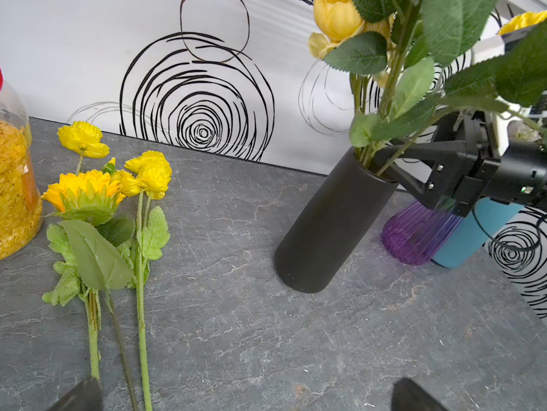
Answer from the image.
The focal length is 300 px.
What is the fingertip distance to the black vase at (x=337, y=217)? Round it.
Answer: That's about 30 centimetres.
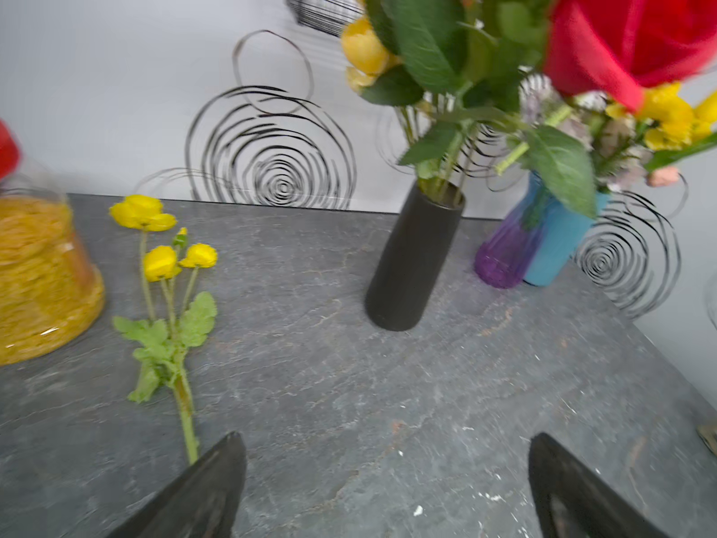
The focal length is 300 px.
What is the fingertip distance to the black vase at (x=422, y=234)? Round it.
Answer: That's about 29 centimetres.
